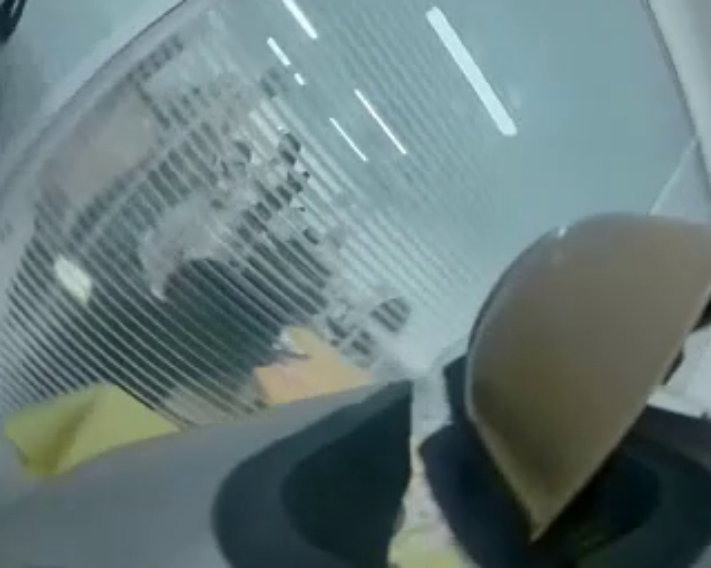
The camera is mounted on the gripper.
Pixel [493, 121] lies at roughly 23.4 inches from the camera.
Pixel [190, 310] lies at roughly 22.8 inches from the camera.
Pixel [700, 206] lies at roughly 34.0 inches from the camera.
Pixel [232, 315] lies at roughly 23.4 inches from the camera.
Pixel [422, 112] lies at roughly 22.2 inches from the camera.
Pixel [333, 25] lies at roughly 19.3 inches from the camera.
